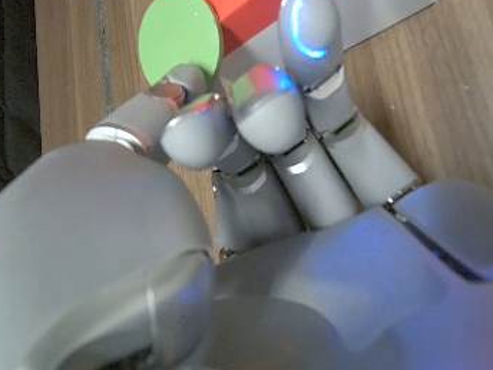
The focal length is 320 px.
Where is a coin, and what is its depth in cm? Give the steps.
Pixel: (181, 32)
Edge pixels: (137, 39), (220, 29)
Size in pixels = √((220 - 137)² + (39 - 29)²) = 84 px
Actual size ≈ 3.6 cm
Depth = focal length × actual size / size in pixels = 320 × 3.6 / 84 = 13.7 cm
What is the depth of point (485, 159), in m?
0.139
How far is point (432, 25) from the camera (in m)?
0.155
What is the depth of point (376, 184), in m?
0.093
